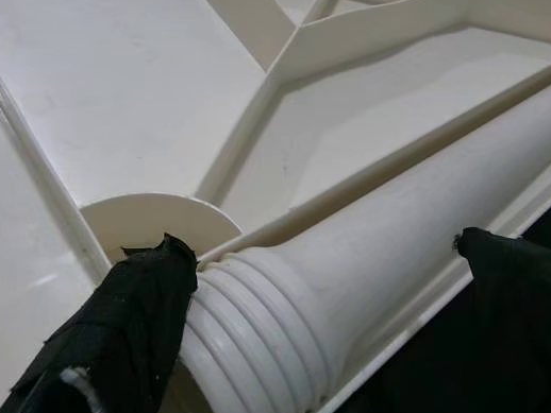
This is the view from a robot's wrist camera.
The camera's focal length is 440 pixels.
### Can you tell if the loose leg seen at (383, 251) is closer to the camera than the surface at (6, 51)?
yes

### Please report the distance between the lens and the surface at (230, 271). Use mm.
Somewhere near 103 millimetres.

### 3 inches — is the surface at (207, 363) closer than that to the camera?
no

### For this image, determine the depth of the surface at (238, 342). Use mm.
Roughly 92 millimetres from the viewpoint.

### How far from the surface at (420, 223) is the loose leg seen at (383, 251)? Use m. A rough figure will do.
The distance is about 0.02 metres.

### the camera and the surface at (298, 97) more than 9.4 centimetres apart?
yes

